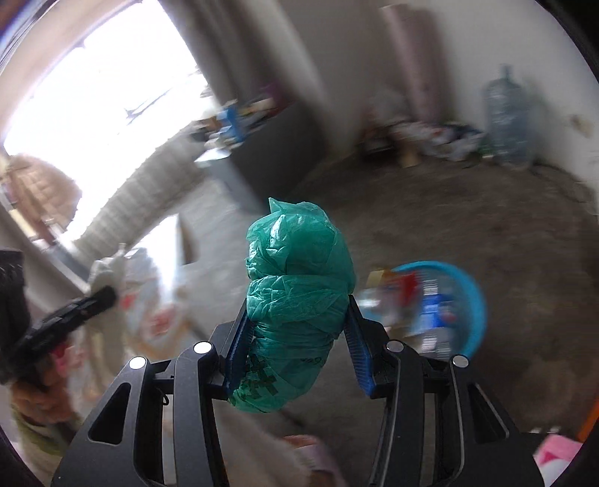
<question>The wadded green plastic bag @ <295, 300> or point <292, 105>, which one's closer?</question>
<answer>the wadded green plastic bag @ <295, 300></answer>
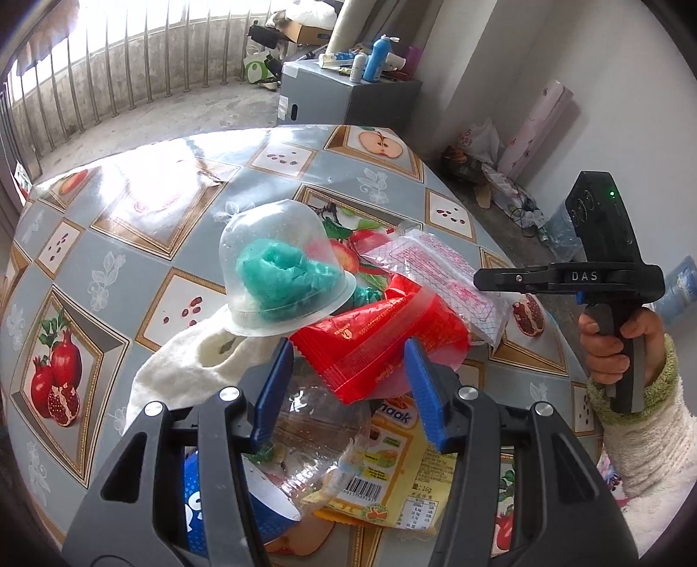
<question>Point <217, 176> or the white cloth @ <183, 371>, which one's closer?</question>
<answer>the white cloth @ <183, 371></answer>
